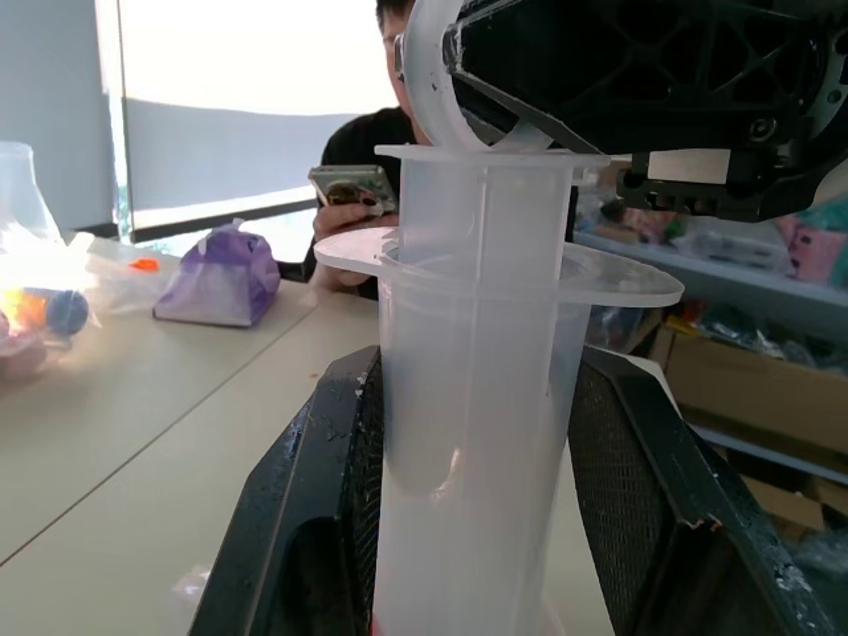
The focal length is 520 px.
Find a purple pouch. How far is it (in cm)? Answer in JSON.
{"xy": [225, 284], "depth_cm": 51.8}
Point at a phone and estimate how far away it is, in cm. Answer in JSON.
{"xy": [339, 184], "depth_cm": 52.3}
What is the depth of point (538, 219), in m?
0.082
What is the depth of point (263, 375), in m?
0.455
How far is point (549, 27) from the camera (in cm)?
7.4
